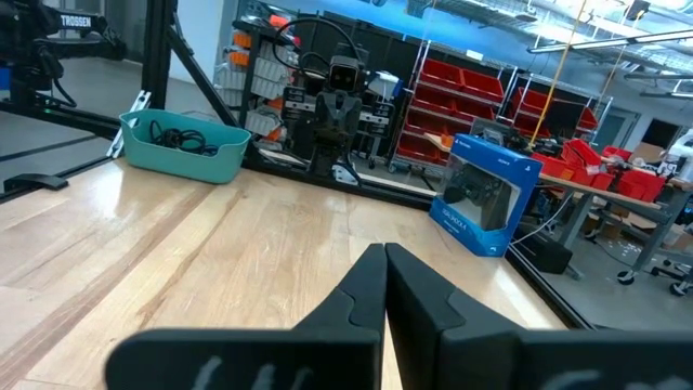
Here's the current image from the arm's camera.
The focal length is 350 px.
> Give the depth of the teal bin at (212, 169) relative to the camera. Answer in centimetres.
57.9 cm.
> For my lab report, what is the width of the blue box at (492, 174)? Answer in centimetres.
16.1 cm.
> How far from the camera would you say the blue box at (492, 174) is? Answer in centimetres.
58.8 cm.
